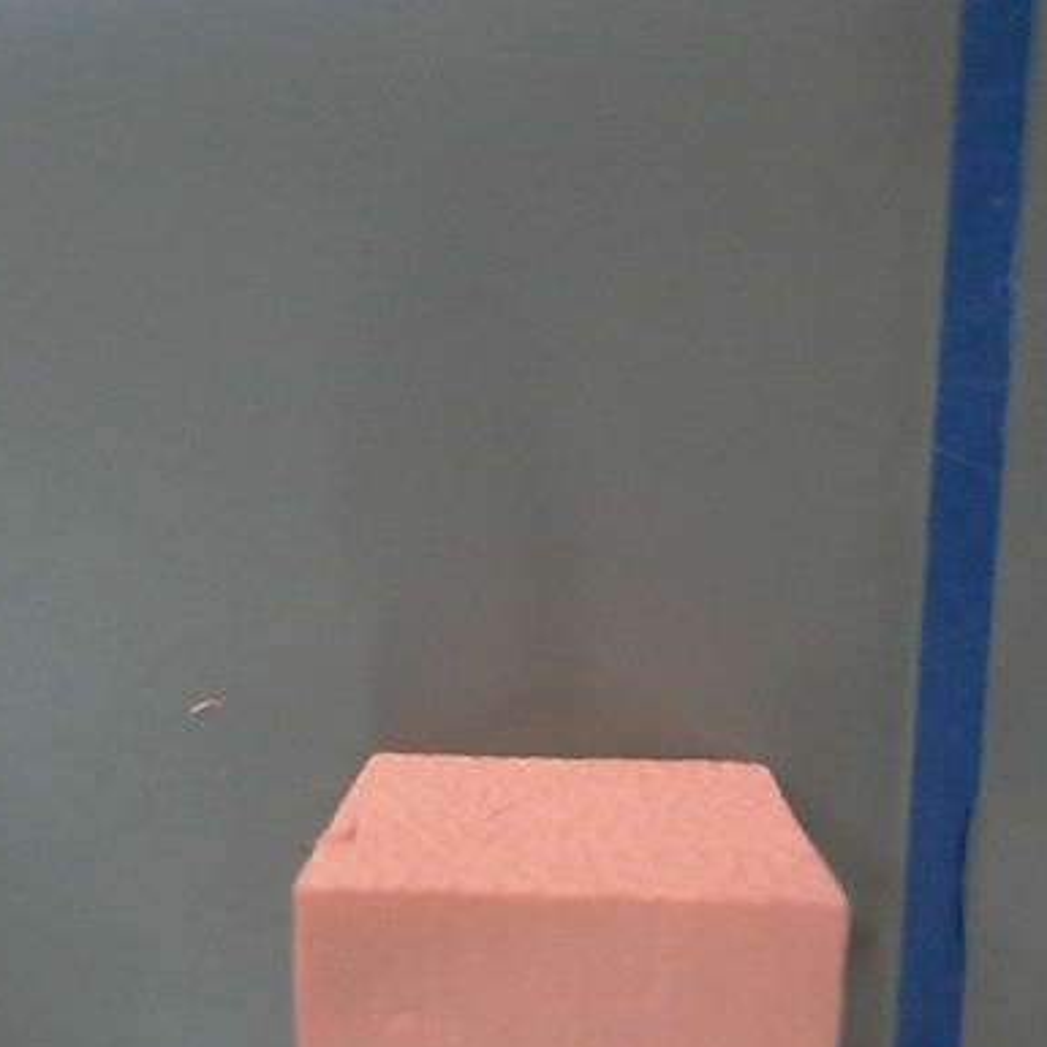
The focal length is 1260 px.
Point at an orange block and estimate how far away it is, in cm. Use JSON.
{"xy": [572, 964], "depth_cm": 13.6}
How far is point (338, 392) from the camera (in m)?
0.187
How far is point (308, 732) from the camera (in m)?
0.197
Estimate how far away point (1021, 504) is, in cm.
18.3
